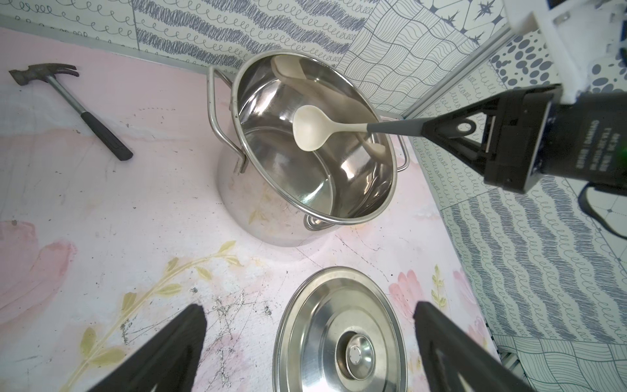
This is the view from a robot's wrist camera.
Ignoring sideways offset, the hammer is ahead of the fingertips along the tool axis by 244 millimeters.
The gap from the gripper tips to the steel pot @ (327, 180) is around 409 millimeters.
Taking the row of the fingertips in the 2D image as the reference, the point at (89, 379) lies below it.
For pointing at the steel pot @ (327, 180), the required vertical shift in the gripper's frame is down.
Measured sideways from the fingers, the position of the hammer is 276 millimeters to the left.
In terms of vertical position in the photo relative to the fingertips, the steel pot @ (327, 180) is further up.
